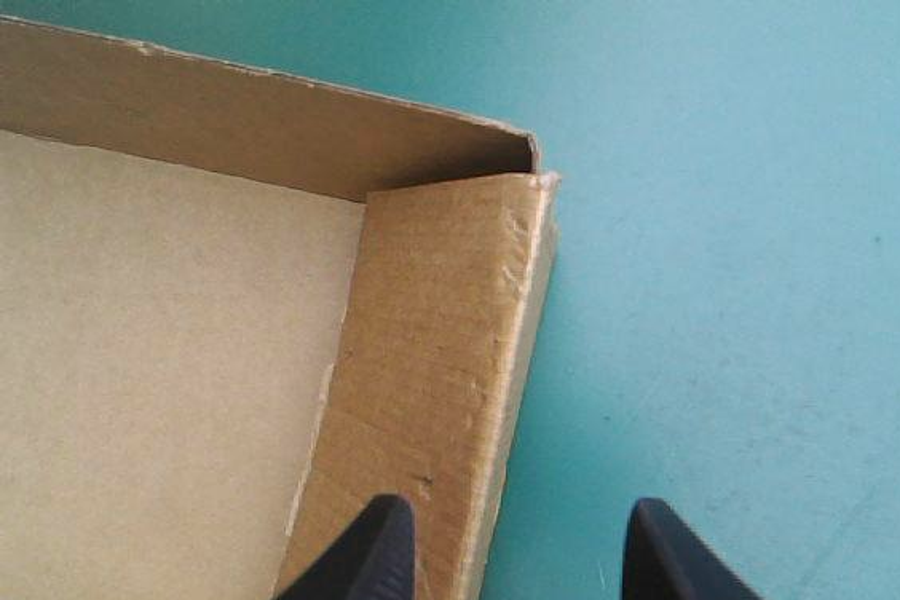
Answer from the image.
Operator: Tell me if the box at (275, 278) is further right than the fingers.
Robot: No.
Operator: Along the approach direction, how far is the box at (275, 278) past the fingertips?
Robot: About 7.3in.
